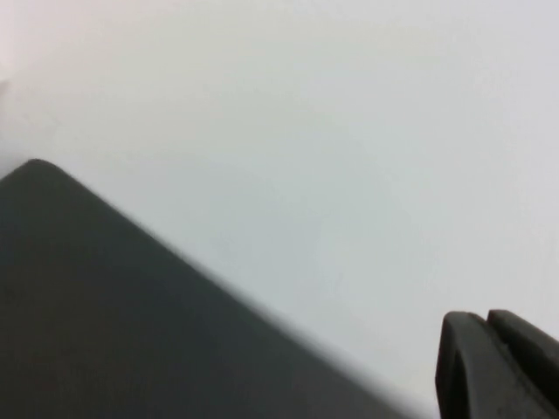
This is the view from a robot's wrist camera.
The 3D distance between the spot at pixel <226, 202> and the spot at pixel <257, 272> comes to 11 centimeters.
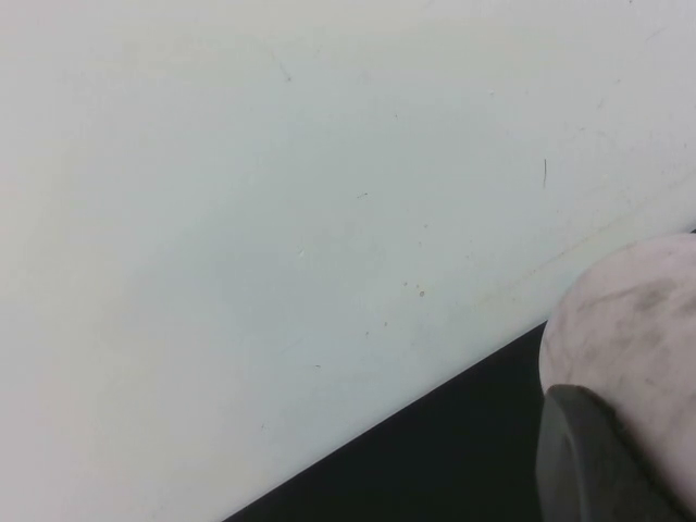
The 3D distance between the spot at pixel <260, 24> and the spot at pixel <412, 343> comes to 31 centimeters.
